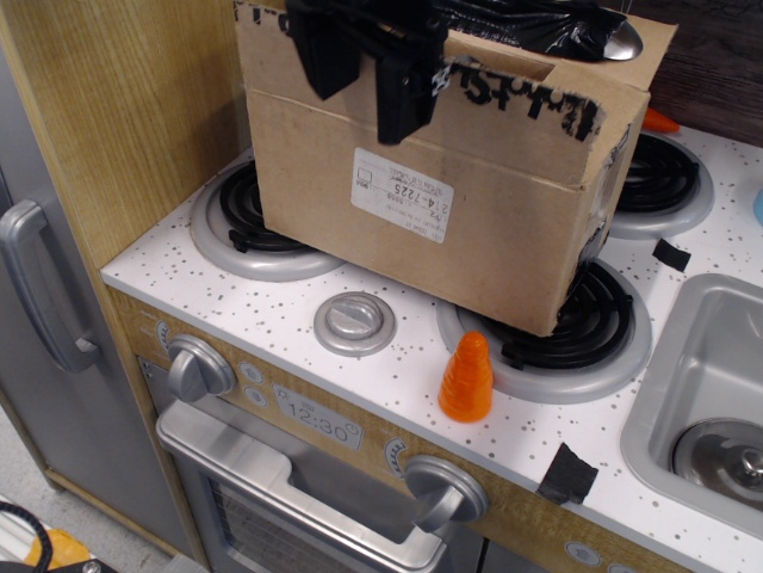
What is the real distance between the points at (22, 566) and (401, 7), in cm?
25.9
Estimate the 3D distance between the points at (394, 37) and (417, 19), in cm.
2.6
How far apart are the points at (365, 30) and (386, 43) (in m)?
0.014
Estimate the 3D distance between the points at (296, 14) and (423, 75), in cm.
7.6
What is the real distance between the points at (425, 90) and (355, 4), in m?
0.045
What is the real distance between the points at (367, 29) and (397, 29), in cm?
3.4
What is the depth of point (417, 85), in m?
0.309
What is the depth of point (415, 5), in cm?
29.8
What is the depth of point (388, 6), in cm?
29.8
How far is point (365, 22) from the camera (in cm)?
32.4
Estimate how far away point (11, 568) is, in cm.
26.4
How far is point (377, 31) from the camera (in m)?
0.319
